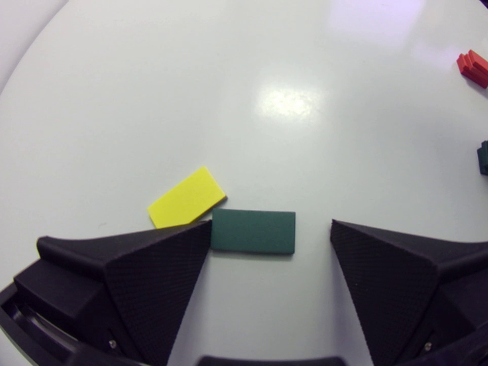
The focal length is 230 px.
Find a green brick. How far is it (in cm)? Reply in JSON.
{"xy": [249, 232], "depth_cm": 11.0}
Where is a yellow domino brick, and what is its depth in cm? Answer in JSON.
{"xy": [179, 207], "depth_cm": 11.2}
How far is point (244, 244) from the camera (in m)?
0.108
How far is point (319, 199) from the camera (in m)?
0.120
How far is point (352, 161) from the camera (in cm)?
12.7
